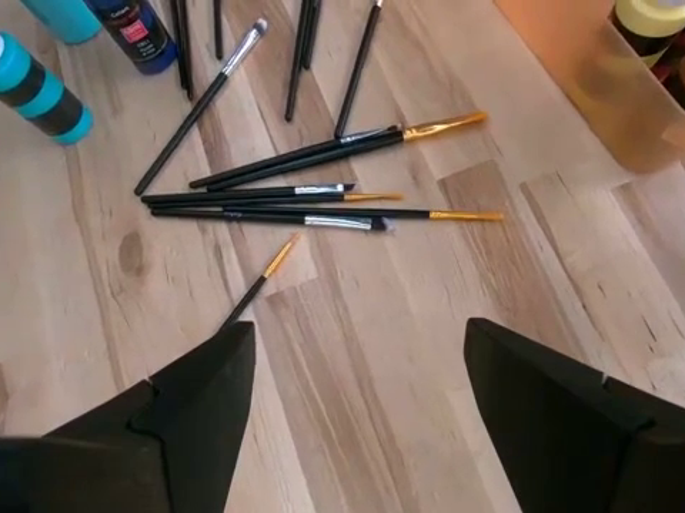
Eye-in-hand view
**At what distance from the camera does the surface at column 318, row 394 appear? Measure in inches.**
10.2

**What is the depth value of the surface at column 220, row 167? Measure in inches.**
12.0

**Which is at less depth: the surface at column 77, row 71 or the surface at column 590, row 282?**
surface at column 590, row 282

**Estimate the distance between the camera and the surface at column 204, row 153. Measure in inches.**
12.2

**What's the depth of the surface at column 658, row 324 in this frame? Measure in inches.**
10.0

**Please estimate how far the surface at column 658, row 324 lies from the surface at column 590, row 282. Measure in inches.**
1.6

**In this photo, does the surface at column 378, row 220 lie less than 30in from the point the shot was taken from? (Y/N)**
Y

